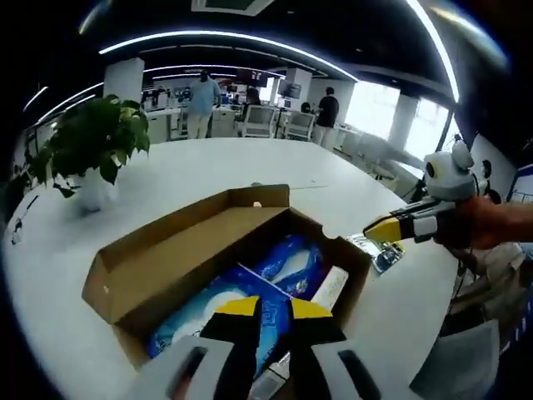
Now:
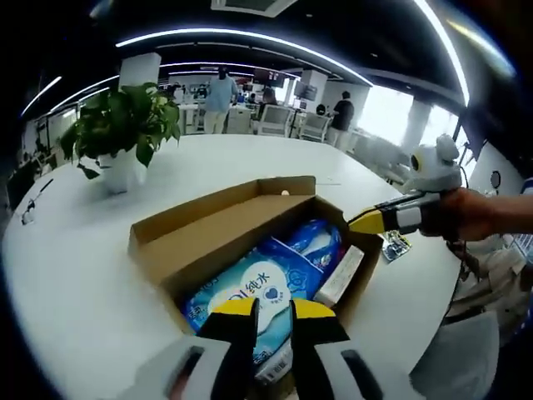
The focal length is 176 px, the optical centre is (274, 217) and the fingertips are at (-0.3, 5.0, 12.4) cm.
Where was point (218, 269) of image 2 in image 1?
[181, 300]
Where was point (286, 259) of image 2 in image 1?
[254, 288]
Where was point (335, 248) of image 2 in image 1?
[313, 271]
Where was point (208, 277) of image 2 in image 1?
[170, 310]
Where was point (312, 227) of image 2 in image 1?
[288, 244]
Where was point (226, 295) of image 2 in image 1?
[190, 327]
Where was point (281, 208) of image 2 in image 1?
[254, 223]
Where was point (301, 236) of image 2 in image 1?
[275, 255]
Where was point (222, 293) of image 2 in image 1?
[186, 326]
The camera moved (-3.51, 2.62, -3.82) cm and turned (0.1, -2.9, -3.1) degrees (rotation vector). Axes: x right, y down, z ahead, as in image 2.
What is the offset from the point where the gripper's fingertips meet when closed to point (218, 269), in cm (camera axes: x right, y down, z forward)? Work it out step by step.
Match in image 1: (181, 300)
Lens distortion: too large to triangulate
Depth by eye: about 20.3 cm
Right of the camera: about -6.9 cm
Down from the camera: about 6.5 cm
Offset = (right, down, depth) - fingertips = (-6.9, 6.5, 20.3) - (-0.3, 5.0, 12.4) = (-6.6, 1.5, 7.9) cm
Between the fingers? no
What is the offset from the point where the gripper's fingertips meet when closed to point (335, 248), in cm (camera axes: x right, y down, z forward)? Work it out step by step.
Match in image 1: (313, 271)
Lens distortion: small
With the camera's turn undone = (313, 271) rotated by (-0.1, 2.9, 3.1) degrees = (319, 274)
Disparity in y = 274 - 248 = 26 px
Pixels from centre = 274 - 217 = 57 px
Depth = (focal length * move down - pixels from centre * move ahead) / disparity = (176 * 2.62 - 57 * (-3.82)) / 26 = (461.12 - (-217.74)) / 26 = 678.86 / 26 = 26.1 cm
Right of the camera: about 9.5 cm
Down from the camera: about 4.9 cm
Offset = (right, down, depth) - fingertips = (9.5, 4.9, 26.1) - (-0.3, 5.0, 12.4) = (9.8, -0.1, 13.7) cm
Between the fingers? no
